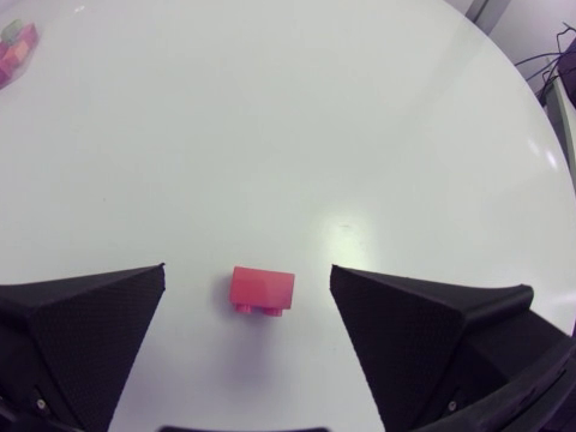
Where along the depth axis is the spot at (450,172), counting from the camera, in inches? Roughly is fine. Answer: 9 in.
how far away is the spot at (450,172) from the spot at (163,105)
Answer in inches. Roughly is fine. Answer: 10 in.
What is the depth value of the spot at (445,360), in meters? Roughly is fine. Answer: 0.05 m.
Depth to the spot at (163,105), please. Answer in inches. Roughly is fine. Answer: 8 in.
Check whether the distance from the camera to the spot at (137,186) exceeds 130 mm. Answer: Yes.
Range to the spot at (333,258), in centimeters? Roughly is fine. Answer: 18 cm.
